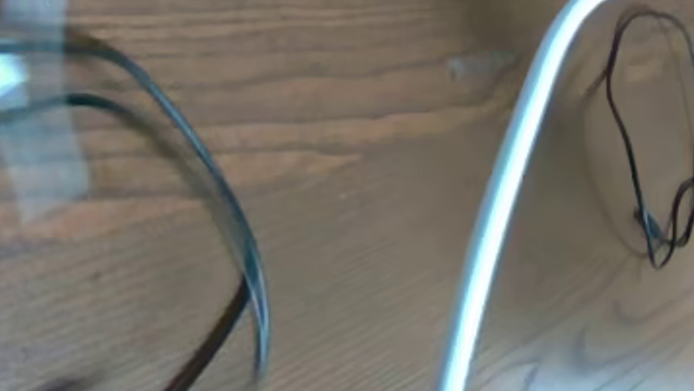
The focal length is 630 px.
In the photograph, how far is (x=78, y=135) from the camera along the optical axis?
0.897 ft

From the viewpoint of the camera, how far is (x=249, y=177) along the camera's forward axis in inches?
12.74

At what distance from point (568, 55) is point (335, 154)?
0.30 meters

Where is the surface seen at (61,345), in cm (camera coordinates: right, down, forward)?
(-11.2, 5.9, 25.7)

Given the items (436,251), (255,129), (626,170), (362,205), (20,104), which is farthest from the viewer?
(626,170)

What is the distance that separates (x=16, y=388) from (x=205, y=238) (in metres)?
0.10

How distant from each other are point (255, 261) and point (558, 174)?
298 millimetres

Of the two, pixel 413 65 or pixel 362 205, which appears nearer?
pixel 362 205

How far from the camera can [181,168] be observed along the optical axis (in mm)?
300

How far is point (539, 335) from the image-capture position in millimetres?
463

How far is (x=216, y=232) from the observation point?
0.31 metres

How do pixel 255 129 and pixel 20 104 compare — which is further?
pixel 255 129

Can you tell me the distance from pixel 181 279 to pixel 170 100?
83 millimetres

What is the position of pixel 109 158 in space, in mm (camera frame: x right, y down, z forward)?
(-101, -16, 280)

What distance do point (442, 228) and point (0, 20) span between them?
0.867 ft

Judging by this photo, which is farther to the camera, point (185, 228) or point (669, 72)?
point (669, 72)

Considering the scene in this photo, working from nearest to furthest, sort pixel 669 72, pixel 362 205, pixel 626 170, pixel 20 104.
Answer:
pixel 20 104 → pixel 362 205 → pixel 626 170 → pixel 669 72

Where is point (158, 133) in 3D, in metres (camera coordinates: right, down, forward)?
(-0.085, -0.028, 0.296)

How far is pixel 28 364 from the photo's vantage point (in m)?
0.25

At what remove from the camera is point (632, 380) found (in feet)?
1.79

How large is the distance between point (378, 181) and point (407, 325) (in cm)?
8.8

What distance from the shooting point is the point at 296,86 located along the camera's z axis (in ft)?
1.15

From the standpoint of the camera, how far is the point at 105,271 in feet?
0.89
